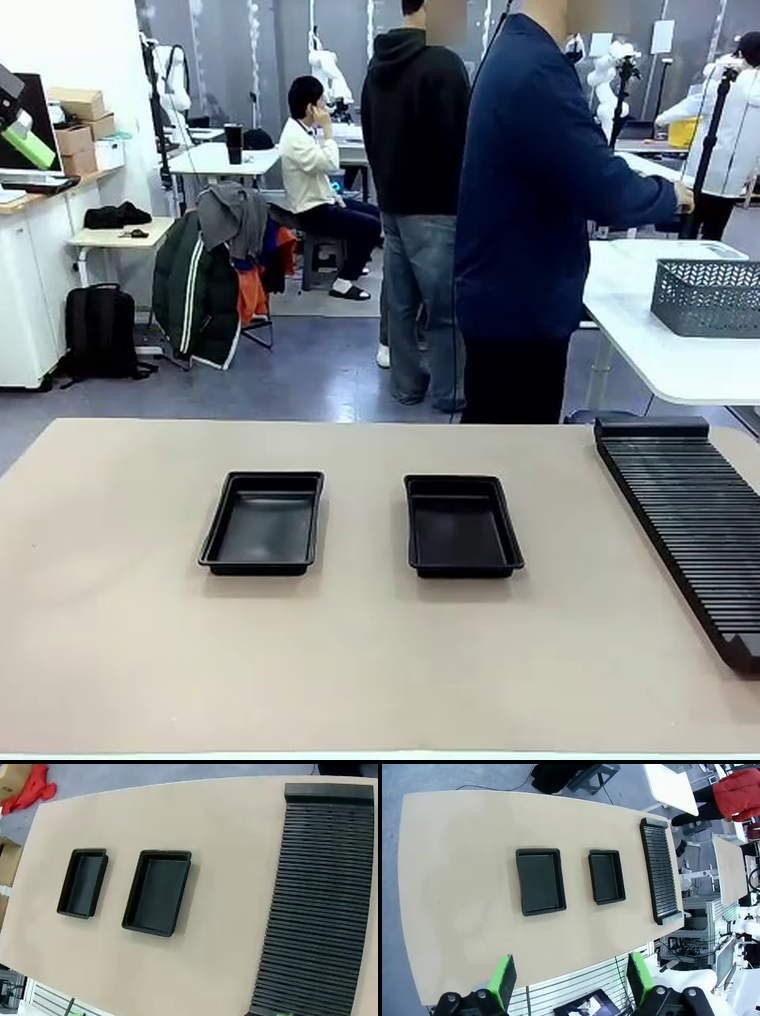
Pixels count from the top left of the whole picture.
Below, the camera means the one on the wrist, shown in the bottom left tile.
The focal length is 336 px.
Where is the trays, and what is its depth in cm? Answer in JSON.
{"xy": [82, 882], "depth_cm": 91.1}
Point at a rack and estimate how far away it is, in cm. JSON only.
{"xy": [317, 902], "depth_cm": 55.3}
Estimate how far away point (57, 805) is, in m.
1.06
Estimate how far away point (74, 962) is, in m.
0.87
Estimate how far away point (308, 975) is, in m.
0.54
